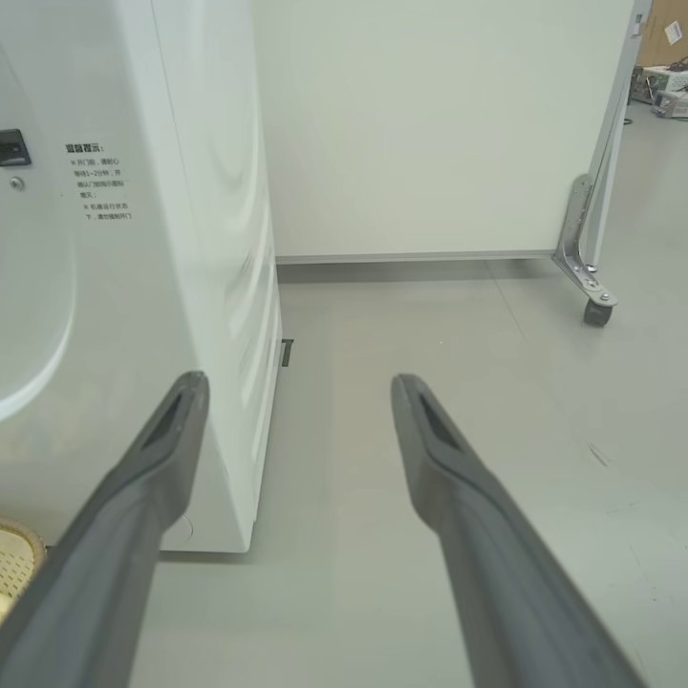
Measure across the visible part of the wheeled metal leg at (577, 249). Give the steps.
Physical size ≈ 24.3 cm
Opposite edges: (568, 200), (593, 325)
Size in pixels = √((593 - 568)² + (325 - 200)²) = 127 px
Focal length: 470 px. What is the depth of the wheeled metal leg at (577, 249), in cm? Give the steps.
Distance from the camera = focal length · physical size / size in pixels = 470 · 24.3 / 127 = 89.9 cm
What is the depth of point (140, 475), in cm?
7.3
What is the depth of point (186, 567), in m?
0.533
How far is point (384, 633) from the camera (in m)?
0.465
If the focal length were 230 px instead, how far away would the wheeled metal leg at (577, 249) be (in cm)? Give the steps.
Distance from the camera = focal length · physical size / size in pixels = 230 · 24.3 / 127 = 44.0 cm
